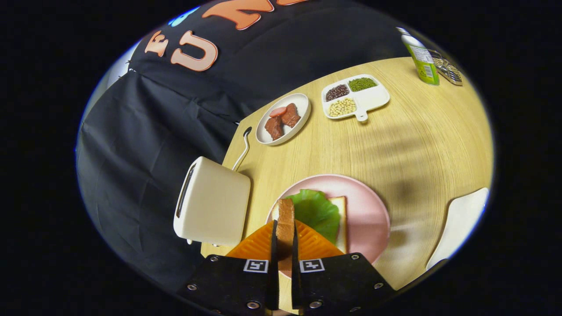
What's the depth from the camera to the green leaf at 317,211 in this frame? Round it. Approx. 8in
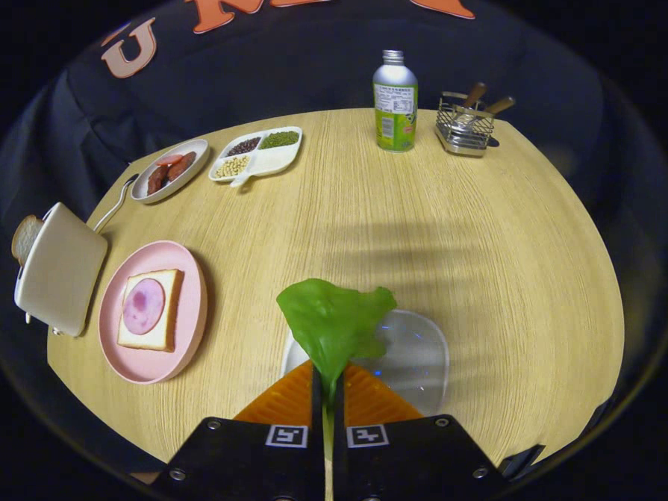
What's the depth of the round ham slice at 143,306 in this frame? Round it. Approx. 9in
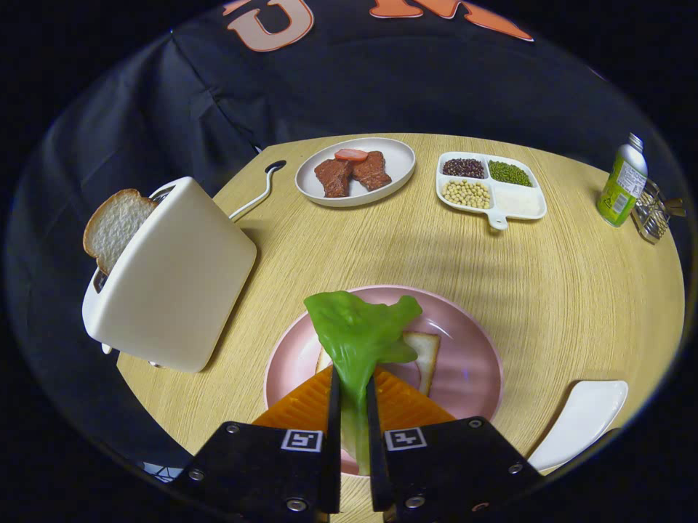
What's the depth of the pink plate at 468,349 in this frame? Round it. Approx. 7in
